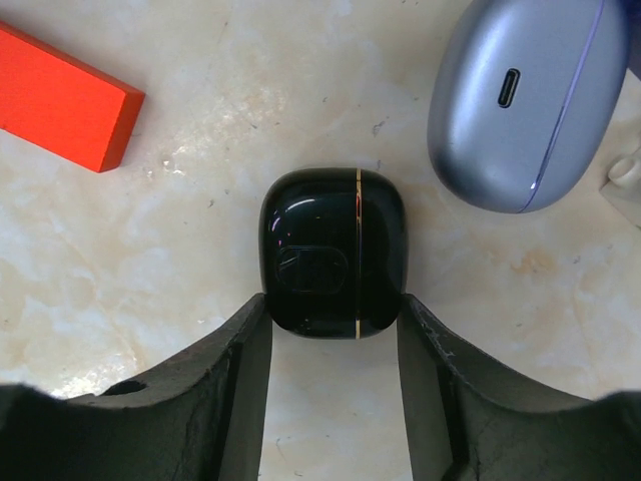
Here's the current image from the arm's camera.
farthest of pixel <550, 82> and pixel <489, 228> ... pixel <489, 228>
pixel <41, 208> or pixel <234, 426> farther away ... pixel <41, 208>
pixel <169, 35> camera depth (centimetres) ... 13
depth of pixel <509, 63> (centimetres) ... 10
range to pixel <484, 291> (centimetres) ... 15
